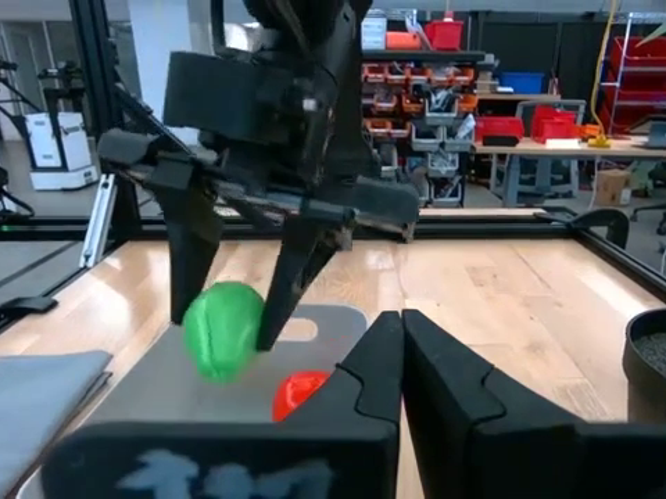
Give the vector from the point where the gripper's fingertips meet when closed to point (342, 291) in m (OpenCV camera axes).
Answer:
(-0.004, 0.032, 0.430)

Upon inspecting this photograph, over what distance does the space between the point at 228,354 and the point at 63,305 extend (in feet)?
1.282

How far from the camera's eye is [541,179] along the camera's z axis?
270.2 centimetres

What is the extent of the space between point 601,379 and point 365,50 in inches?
75.00

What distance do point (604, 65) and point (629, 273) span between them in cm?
367.9

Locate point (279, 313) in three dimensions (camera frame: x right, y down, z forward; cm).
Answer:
(-2.8, 3.4, 23.5)

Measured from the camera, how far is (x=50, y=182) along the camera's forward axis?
3.688 m

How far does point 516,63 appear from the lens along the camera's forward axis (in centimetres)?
347.6

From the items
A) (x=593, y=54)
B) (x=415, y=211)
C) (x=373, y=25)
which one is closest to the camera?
(x=415, y=211)

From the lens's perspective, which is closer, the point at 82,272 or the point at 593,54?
the point at 82,272

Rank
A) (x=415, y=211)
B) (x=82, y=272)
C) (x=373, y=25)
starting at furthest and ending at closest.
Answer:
(x=373, y=25), (x=82, y=272), (x=415, y=211)

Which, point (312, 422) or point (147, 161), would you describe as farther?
point (147, 161)

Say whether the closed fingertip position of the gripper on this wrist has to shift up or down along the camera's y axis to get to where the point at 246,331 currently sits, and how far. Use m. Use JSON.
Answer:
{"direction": "down", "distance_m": 0.023}

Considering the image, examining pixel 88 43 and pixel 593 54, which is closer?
pixel 88 43

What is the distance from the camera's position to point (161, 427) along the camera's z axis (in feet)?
0.117

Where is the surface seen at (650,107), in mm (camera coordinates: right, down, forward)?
(2531, -1135, 3451)

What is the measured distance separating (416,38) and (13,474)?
2124 mm

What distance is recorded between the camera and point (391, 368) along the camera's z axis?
2.89 inches

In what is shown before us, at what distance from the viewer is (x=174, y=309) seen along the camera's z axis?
249 millimetres

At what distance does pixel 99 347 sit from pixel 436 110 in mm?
1882

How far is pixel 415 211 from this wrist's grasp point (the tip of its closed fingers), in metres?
0.120

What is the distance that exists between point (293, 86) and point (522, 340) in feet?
1.125

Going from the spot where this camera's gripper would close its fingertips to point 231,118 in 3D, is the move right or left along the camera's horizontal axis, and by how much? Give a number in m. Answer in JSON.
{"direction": "left", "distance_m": 0.058}

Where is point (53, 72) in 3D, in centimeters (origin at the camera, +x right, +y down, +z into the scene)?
(-215.9, -136.7, 355.4)

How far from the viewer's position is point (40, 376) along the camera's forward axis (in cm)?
36.9

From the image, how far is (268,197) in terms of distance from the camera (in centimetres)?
25.2

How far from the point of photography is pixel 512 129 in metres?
2.171
